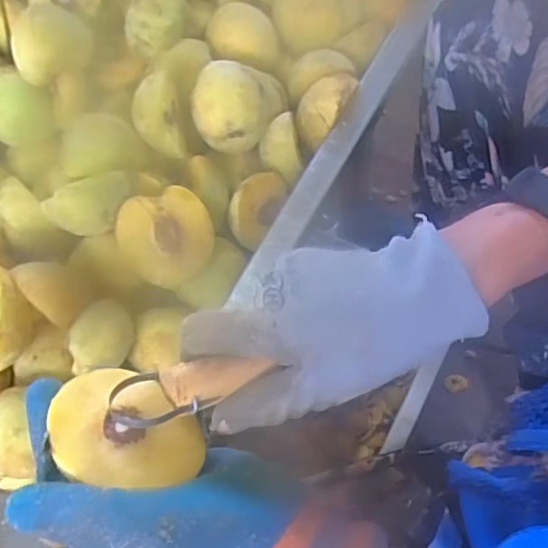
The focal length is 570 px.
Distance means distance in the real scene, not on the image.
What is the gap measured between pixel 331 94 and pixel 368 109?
1.39 inches

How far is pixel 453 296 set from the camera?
10.54 inches

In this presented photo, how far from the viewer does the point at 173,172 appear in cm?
48.1

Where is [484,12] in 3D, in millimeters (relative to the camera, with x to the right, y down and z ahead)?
(178, -213, 496)

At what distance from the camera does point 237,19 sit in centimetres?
53.8

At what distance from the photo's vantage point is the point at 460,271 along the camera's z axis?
26.9 centimetres

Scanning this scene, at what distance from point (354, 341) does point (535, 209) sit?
0.388 ft

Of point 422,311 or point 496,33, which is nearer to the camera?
point 422,311

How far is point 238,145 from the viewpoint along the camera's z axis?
1.620ft

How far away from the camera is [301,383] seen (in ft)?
0.86

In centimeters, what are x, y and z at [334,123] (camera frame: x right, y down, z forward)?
(5.3, -12.2, 49.2)

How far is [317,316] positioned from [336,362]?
0.92 inches

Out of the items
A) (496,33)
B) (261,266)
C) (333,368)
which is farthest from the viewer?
(496,33)

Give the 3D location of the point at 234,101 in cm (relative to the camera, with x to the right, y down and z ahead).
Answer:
(-2.9, -13.3, 47.7)

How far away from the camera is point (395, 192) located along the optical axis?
100.9 cm

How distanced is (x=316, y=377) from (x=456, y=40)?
14.64 inches

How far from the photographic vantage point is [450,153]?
0.58 metres

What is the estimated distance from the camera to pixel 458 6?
510 mm

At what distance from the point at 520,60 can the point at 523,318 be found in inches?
11.01

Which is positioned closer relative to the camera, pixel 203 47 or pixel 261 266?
pixel 261 266

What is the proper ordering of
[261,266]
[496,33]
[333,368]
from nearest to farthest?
1. [333,368]
2. [261,266]
3. [496,33]

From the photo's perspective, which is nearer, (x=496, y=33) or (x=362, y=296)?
(x=362, y=296)

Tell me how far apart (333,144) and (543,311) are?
241mm
